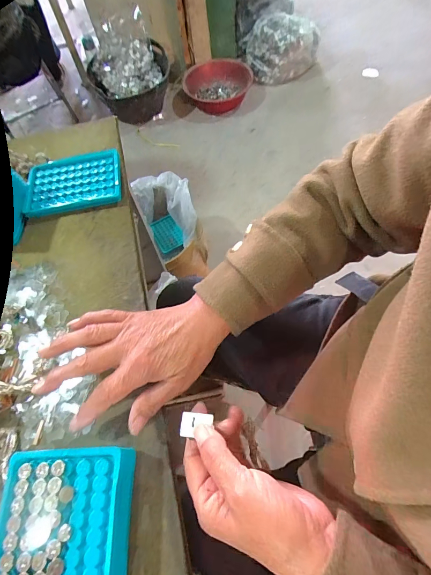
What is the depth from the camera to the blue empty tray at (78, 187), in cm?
44.0
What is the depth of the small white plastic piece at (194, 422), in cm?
26.0
